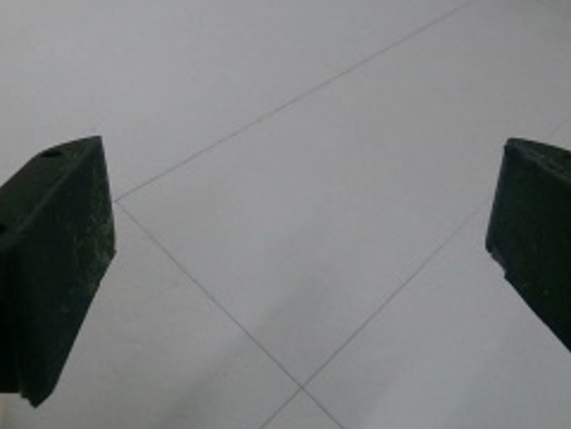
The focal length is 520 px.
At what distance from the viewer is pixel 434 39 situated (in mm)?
294

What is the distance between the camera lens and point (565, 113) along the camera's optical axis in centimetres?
26.4

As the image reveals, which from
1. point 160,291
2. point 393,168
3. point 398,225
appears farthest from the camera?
point 393,168

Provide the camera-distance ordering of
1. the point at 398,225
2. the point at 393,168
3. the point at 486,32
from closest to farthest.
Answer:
1. the point at 398,225
2. the point at 393,168
3. the point at 486,32

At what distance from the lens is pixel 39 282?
75 millimetres

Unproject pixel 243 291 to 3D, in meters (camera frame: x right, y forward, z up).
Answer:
(-0.013, 0.166, -0.025)

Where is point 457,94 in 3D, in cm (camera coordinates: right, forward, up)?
(8.6, 26.0, 6.0)

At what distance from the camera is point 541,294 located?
0.095m

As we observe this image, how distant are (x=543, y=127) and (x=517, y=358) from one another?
134 mm

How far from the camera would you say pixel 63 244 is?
0.084 meters

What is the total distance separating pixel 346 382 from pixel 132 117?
135 millimetres

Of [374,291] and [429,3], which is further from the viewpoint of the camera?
[429,3]

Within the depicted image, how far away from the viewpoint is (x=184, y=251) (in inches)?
6.78

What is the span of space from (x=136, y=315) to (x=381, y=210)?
9.9 cm

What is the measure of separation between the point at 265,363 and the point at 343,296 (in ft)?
0.118

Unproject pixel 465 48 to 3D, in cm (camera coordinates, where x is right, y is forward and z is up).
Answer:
(10.0, 29.1, 9.2)

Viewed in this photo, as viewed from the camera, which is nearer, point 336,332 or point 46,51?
point 336,332

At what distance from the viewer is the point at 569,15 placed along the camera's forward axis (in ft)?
1.116

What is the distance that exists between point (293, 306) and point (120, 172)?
83 millimetres

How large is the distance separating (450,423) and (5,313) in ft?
0.408

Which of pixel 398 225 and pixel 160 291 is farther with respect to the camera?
pixel 398 225

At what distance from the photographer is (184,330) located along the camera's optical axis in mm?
154

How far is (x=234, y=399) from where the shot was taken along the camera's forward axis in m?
0.143
